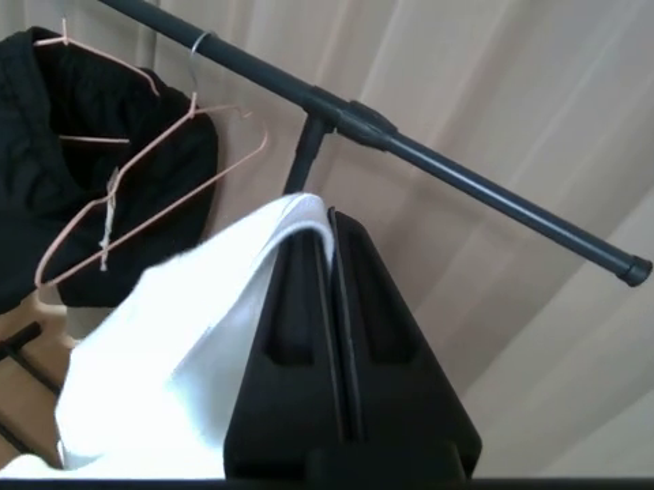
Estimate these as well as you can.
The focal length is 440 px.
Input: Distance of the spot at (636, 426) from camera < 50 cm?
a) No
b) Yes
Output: a
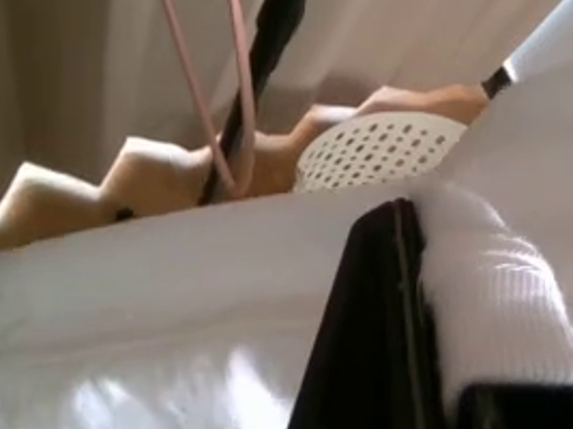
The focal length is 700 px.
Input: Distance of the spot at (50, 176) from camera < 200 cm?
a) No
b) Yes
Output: b
